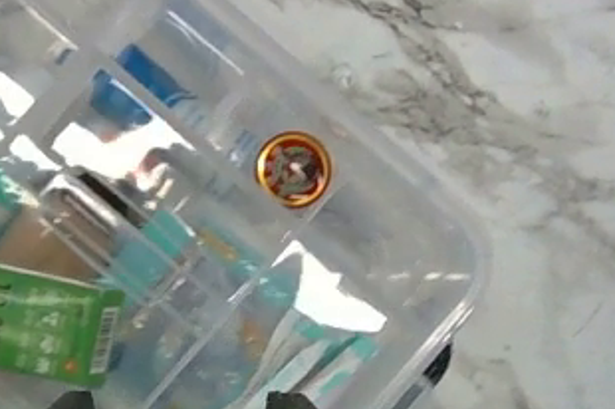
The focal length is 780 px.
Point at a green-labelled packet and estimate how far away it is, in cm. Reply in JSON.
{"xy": [16, 320], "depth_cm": 24.9}
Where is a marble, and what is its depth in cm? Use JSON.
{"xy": [584, 16], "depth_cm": 37.2}
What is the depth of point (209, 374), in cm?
33.3
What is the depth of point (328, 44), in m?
0.372
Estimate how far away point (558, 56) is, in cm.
37.2
